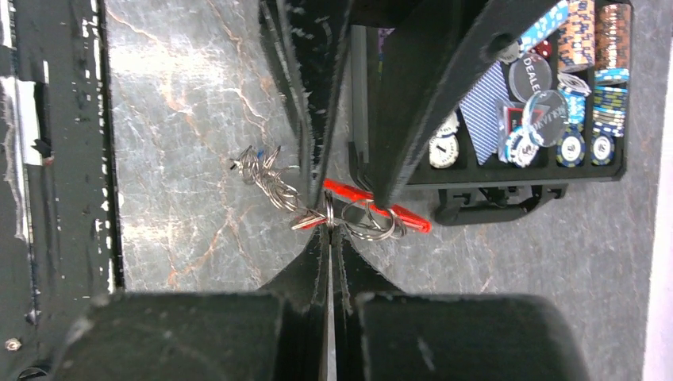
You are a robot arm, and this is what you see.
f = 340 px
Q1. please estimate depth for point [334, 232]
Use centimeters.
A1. About 13.2 cm

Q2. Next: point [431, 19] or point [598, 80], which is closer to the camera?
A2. Point [431, 19]

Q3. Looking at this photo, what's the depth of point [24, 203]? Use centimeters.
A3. About 28.8 cm

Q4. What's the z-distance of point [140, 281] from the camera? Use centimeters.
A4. About 32.1 cm

